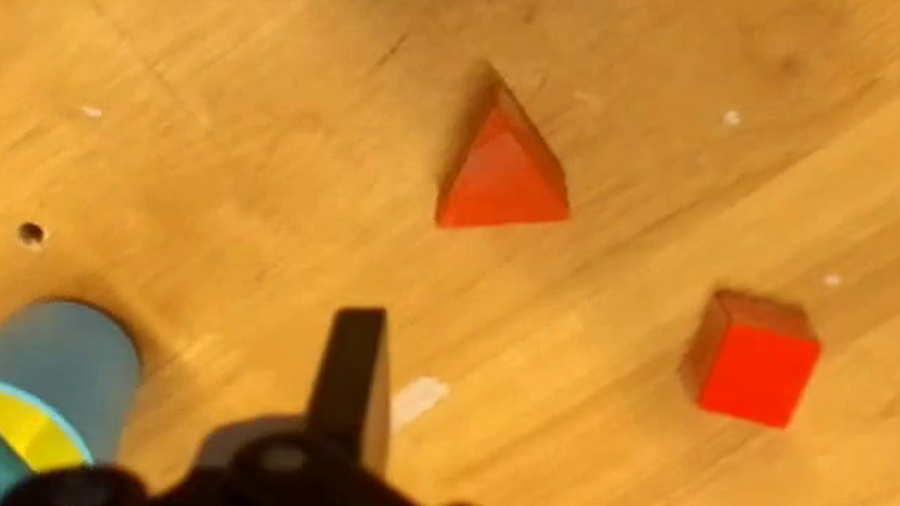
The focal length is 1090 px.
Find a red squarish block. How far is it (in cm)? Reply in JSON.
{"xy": [760, 372], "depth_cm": 42.3}
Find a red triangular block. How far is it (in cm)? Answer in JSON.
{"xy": [503, 174], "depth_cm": 38.1}
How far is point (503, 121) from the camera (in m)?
0.38
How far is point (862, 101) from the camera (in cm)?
41.3
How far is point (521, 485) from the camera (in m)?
0.48
